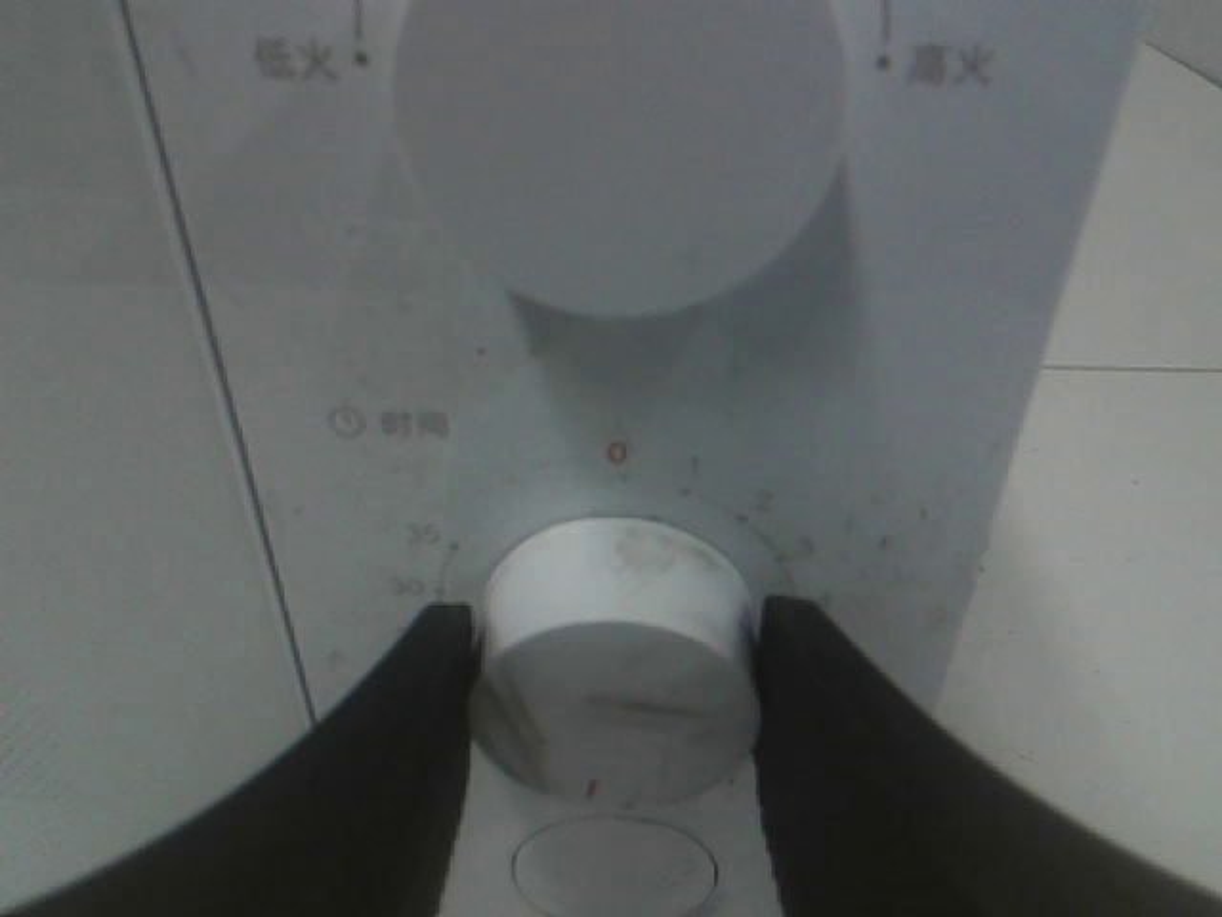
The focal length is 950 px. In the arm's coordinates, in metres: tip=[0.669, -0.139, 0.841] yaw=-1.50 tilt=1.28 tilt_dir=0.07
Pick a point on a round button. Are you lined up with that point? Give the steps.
Round button: at (615, 877)
Going straight down, the gripper lands at: (611, 667)
Offset right in the picture ~ 0.004 m
Offset up in the picture ~ 0.008 m (measured in the arm's xy plane; from this camera angle, the point appears below the landing spot)
Picture right, in the arm's axes = (cos(yaw), sin(yaw)) = (cos(-1.50), sin(-1.50)) = (0.071, -0.997)
Picture up, in the arm's axes = (-sin(yaw), cos(yaw)) = (0.997, 0.071)
Move = offset right * picture right + offset up * picture up = 0.004 * (0.071, -0.997) + 0.008 * (0.997, 0.071) = (0.008, -0.003) m
Target = tip + move = (0.669, -0.139) + (0.008, -0.003) = (0.677, -0.142) m
Length of the move = sqrt(0.008**2 + (-0.003)**2) = 0.009 m
Lined up (within 0.02 m)? 0.009 < 0.02, so yes
